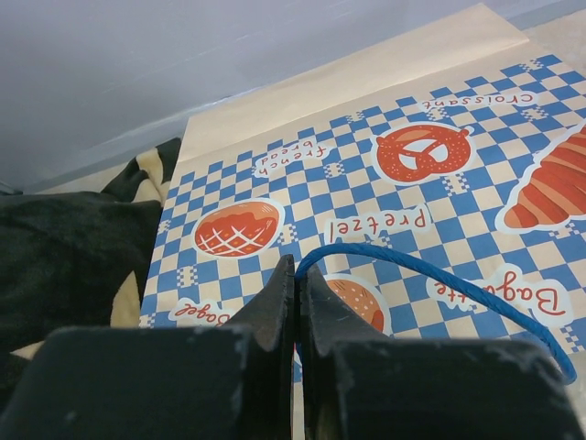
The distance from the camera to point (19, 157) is 51.2 cm.
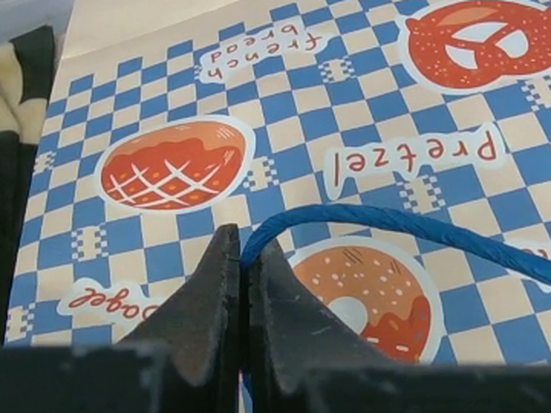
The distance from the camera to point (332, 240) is 17.3 cm.
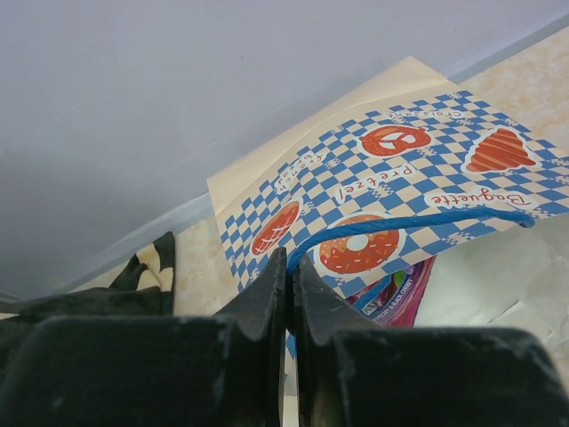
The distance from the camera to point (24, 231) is 50.1 cm.
